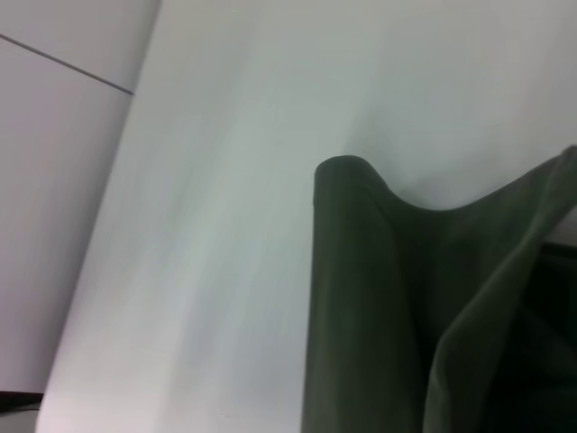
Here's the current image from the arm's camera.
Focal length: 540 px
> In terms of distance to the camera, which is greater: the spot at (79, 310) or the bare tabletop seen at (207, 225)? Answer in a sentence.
Between the spot at (79, 310) and the bare tabletop seen at (207, 225), the more distant from the lens is the spot at (79, 310).
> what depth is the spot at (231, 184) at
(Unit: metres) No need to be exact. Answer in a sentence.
From the lens, the spot at (231, 184) is about 0.45 metres away.
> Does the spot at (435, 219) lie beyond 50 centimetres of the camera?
no
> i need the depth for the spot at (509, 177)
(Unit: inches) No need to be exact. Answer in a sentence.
In camera coordinates, the spot at (509, 177) has a depth of 11 inches.
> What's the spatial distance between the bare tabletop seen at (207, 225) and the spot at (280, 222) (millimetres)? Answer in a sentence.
Going straight from the bare tabletop seen at (207, 225) to the spot at (280, 222) covers 94 millimetres.
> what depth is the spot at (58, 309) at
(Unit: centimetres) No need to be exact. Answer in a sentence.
The spot at (58, 309) lies at roughly 69 centimetres from the camera.
